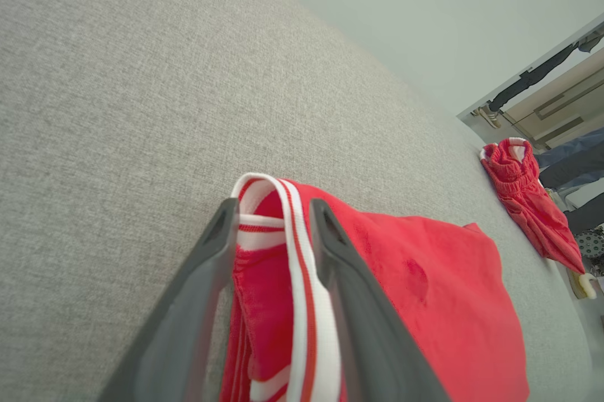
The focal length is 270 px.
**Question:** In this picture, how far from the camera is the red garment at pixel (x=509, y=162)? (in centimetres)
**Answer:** In camera coordinates, the red garment at pixel (x=509, y=162) has a depth of 34.7 centimetres.

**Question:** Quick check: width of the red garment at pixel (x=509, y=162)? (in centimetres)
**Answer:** The physical width of the red garment at pixel (x=509, y=162) comes out to 5.4 centimetres.

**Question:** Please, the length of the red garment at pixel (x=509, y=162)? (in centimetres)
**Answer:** End to end, the red garment at pixel (x=509, y=162) spans about 17.4 centimetres.

